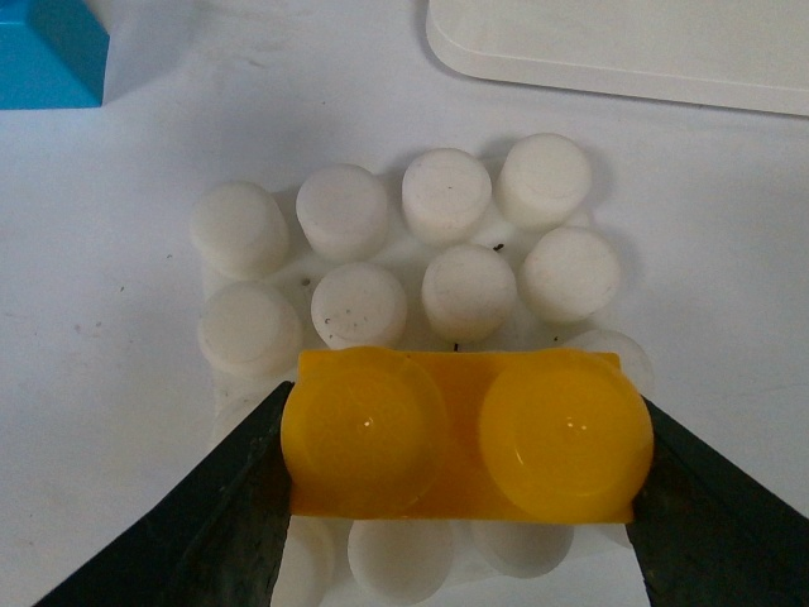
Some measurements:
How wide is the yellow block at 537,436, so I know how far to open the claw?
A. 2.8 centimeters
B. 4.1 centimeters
A. 2.8 centimeters
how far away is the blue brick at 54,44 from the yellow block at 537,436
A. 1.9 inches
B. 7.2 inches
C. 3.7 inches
B. 7.2 inches
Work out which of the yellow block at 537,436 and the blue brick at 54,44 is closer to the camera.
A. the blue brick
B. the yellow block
B. the yellow block
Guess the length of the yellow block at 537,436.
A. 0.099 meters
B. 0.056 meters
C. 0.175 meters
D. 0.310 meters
B. 0.056 meters
